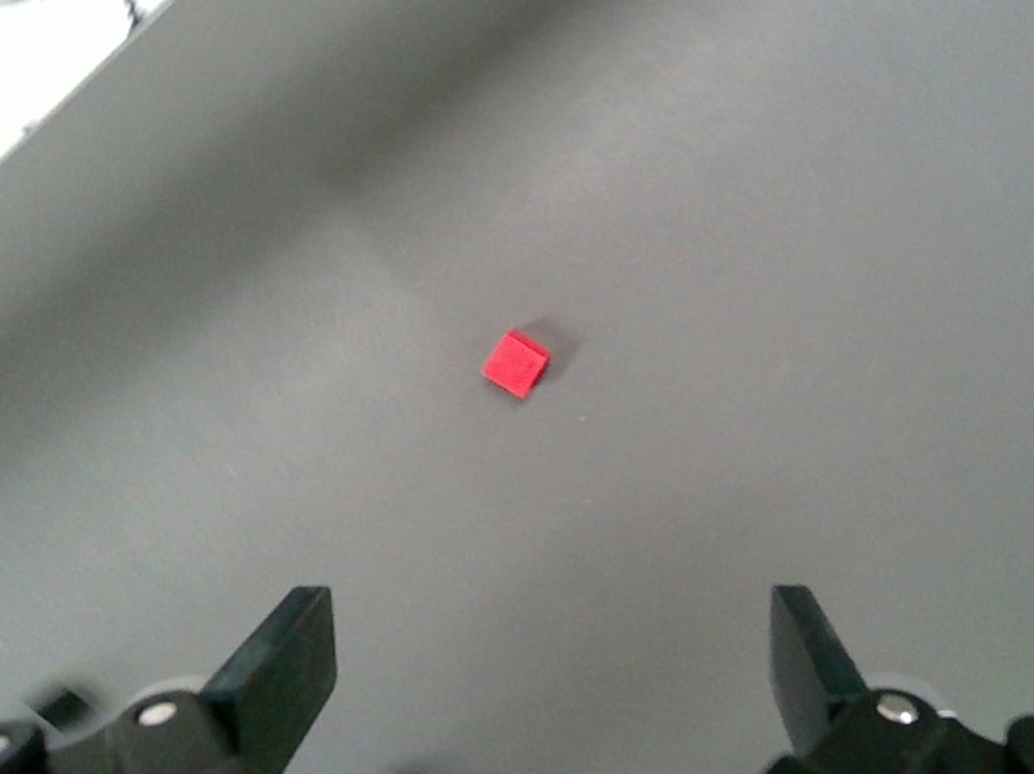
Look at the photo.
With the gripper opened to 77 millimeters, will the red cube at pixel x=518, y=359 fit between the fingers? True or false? True
